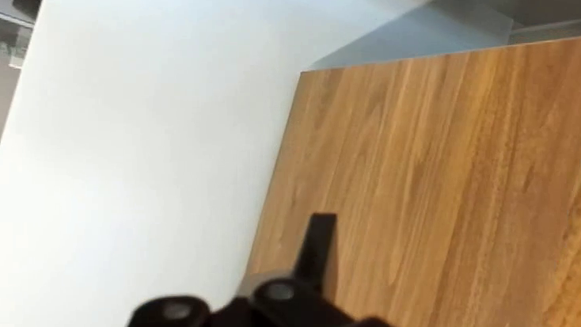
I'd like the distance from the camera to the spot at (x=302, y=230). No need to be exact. ~66cm
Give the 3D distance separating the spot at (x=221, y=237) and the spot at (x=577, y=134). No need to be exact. ~55cm
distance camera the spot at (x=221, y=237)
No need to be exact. ~80cm
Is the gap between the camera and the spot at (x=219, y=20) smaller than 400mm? No
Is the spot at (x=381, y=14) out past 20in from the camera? Yes
